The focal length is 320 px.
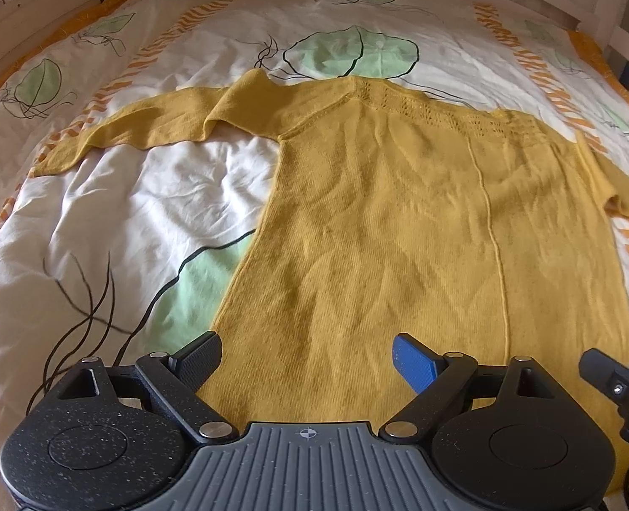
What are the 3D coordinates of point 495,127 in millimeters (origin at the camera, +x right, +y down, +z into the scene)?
(220, -156, 313)

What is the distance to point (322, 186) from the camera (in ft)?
0.867

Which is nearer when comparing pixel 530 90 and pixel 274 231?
pixel 274 231

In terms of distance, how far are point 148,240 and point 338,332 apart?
169 mm

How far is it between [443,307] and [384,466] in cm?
17.0

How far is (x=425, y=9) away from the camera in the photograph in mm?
613

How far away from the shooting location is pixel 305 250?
8.99 inches

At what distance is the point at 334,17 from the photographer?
1.796 feet

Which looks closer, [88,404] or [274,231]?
[88,404]

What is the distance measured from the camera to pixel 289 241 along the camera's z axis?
0.232 m

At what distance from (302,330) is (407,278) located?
8.2 cm

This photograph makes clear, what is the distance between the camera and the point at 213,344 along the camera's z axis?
4.88 inches

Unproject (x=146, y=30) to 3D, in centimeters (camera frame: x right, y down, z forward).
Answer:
(-39.0, -53.6, 51.7)

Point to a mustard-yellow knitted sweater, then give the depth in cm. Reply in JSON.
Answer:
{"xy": [395, 237], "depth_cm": 23.7}

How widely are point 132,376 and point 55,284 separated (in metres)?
0.156

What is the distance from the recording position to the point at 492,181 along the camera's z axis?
0.267 meters

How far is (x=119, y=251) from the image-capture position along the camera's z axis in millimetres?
225

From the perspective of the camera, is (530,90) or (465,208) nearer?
(465,208)
